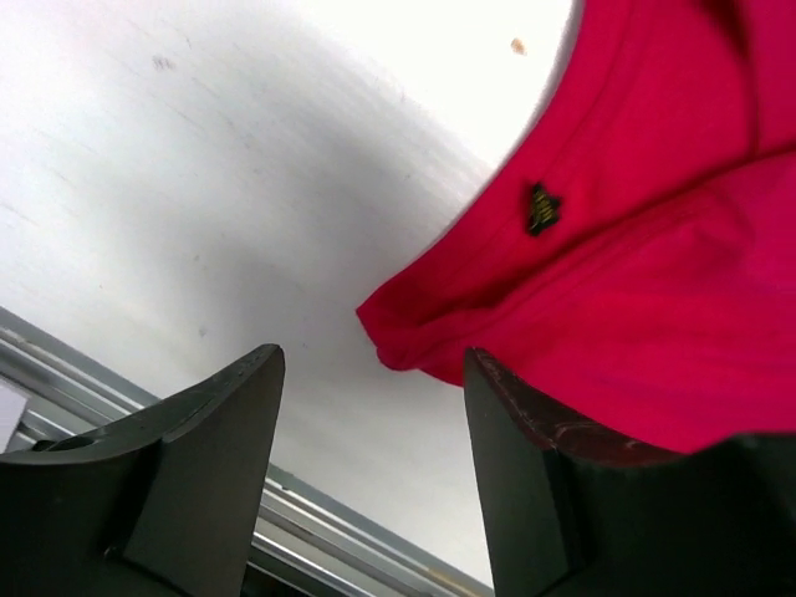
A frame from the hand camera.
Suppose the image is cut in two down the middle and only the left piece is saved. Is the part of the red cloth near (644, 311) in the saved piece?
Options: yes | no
no
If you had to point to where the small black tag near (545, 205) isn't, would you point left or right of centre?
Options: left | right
left
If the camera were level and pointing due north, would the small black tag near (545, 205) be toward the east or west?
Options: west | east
east
